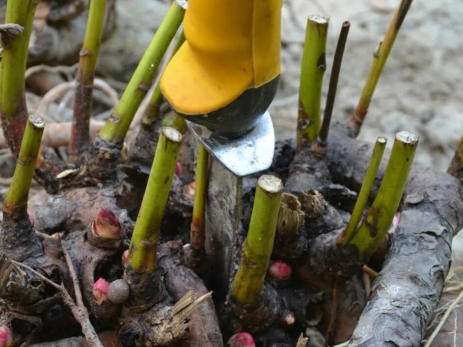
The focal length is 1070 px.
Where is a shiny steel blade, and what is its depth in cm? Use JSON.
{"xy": [231, 191], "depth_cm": 37.8}
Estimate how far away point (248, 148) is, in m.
0.366
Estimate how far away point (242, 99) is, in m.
0.346
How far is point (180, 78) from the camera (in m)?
0.351
